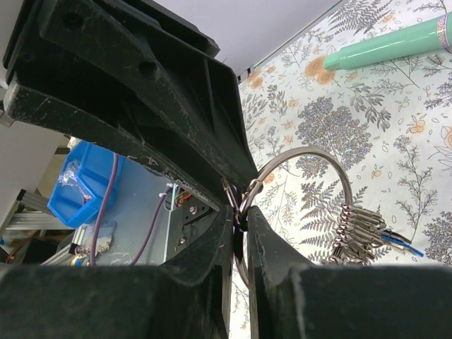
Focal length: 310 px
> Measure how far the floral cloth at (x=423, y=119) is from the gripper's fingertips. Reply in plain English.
Distance from the fingertips to the floral cloth at (x=423, y=119): 28.5 cm.
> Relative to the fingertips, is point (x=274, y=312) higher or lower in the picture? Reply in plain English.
Point (x=274, y=312) is lower in the picture.
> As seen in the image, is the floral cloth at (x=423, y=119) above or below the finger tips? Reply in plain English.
In the image, the floral cloth at (x=423, y=119) is above the finger tips.
